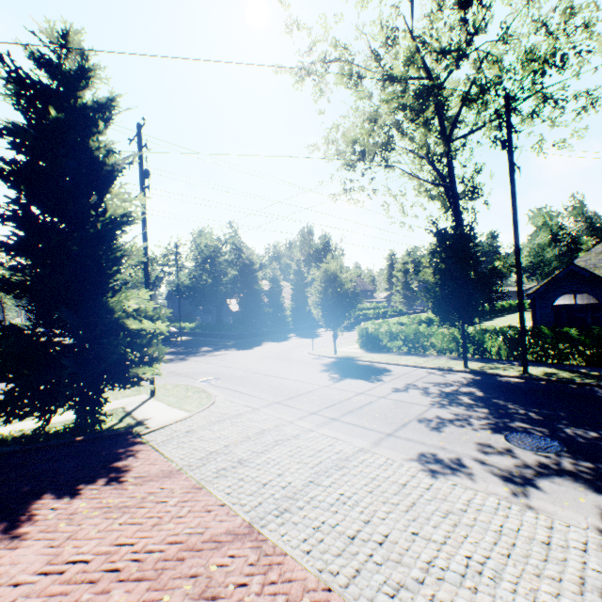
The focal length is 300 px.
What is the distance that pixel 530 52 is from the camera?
1277 cm

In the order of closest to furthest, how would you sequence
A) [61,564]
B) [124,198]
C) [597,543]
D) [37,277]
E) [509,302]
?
1. [61,564]
2. [597,543]
3. [37,277]
4. [124,198]
5. [509,302]

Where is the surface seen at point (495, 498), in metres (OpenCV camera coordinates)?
(3.39, 3.43, 5.25)

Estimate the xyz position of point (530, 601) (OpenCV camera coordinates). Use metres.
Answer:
(2.61, 3.42, 3.42)

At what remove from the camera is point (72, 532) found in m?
4.56

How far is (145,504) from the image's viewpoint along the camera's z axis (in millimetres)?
5402

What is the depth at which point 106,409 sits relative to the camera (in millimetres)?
11266

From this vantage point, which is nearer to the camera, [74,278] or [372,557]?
[372,557]

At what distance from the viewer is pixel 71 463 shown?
688 cm

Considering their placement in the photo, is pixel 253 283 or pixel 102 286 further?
pixel 253 283

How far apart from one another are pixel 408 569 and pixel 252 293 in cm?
3377

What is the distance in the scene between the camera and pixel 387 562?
407 centimetres

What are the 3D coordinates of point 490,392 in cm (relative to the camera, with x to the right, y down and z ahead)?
(688, 333, 1093)

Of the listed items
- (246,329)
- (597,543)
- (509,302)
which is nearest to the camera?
(597,543)

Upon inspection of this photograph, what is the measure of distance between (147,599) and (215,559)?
919mm

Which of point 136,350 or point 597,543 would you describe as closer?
point 597,543

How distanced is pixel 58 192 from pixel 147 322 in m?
4.48

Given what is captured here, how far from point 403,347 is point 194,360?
14748 mm

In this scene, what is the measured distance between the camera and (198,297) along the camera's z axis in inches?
1556

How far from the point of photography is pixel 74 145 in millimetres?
8266

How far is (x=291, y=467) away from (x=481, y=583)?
3.75 meters

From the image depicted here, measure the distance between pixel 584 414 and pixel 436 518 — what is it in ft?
23.0

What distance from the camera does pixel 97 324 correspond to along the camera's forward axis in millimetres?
8195
